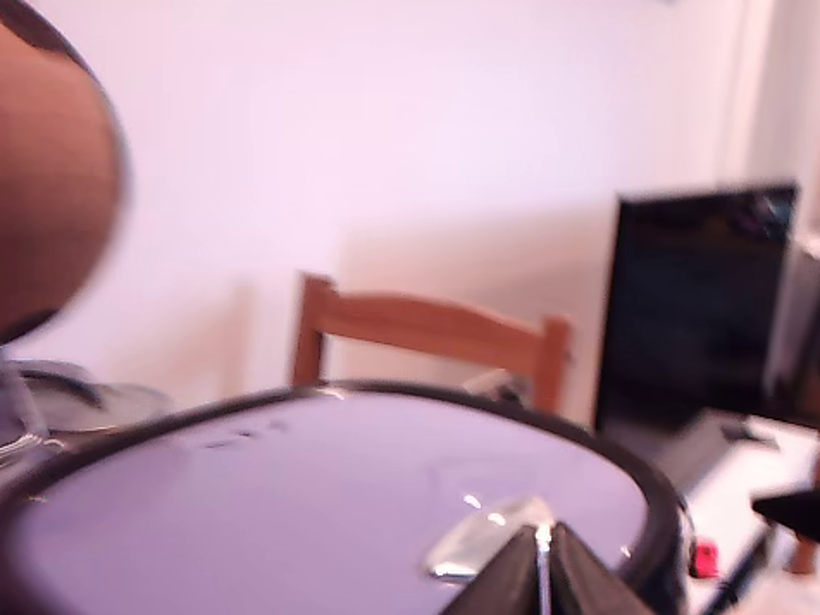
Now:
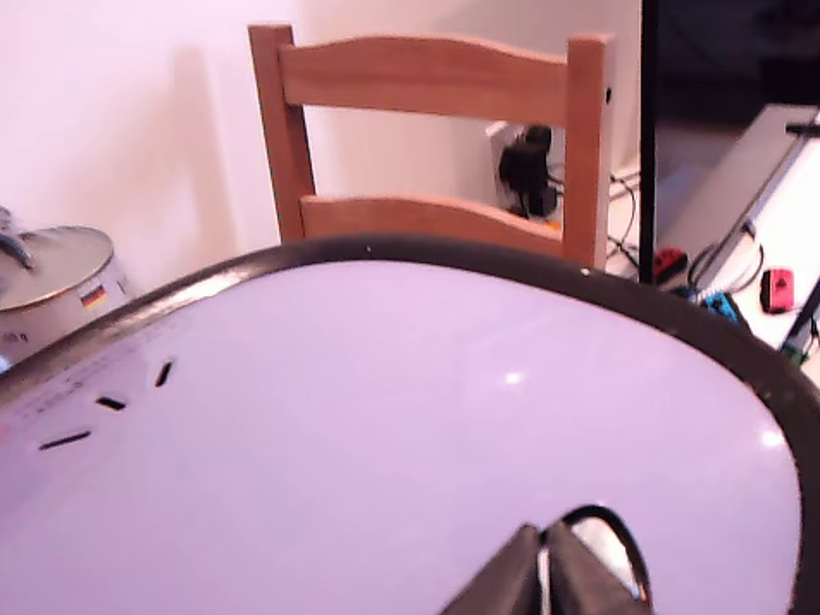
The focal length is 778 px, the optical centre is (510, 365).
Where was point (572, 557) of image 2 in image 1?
on the gripper
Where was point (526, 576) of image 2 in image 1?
on the gripper
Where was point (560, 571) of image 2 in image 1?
on the gripper
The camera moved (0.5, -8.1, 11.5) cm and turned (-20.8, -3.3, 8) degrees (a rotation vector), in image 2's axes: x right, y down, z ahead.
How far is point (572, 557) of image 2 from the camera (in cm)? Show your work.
Match in image 1: it moves with the camera, so can't triangulate
Depth by eye ≈ 11.6 cm
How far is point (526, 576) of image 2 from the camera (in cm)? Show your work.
Match in image 1: it moves with the camera, so can't triangulate
Depth by eye ≈ 10.9 cm
